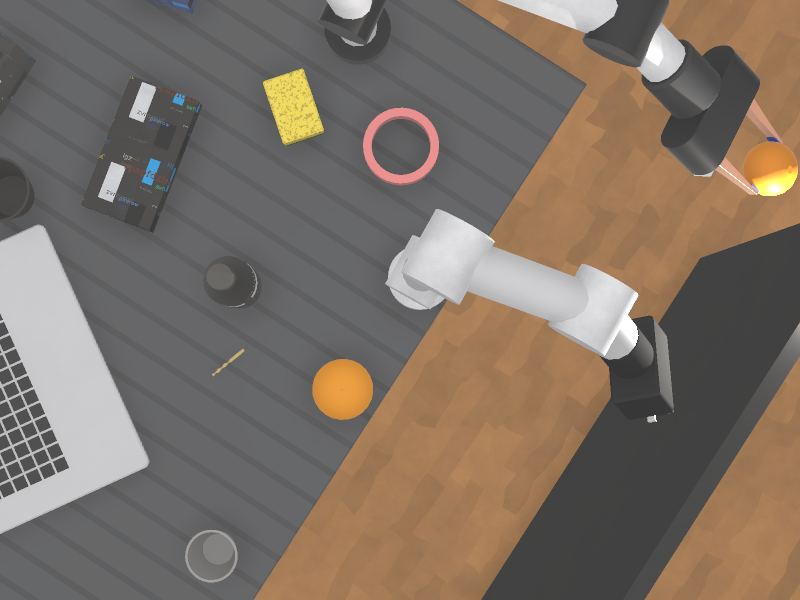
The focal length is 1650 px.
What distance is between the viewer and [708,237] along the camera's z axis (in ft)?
9.62

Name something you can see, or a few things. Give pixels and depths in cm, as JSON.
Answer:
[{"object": "cup", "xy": [211, 555], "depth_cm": 211.6}]

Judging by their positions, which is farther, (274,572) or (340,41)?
(274,572)

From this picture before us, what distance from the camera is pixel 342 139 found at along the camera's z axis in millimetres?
2140

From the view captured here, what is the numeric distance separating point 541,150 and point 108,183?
559 millimetres

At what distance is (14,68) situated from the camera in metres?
2.08

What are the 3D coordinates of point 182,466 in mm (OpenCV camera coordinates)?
(-281, 215, 2124)

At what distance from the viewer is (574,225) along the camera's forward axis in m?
2.93

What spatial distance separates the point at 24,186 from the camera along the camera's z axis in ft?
7.00

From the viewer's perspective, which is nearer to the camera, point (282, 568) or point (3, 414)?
point (3, 414)

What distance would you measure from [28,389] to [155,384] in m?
0.16

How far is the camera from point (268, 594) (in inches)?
114.45

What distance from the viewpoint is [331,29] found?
200.0 centimetres

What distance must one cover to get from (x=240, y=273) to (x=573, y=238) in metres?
1.09

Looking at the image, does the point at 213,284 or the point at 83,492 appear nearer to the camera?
the point at 213,284

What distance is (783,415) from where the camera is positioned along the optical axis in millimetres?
2919

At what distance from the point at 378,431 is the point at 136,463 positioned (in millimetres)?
860

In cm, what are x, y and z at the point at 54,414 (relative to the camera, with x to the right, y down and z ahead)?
(-44.4, 14.7, 211.5)
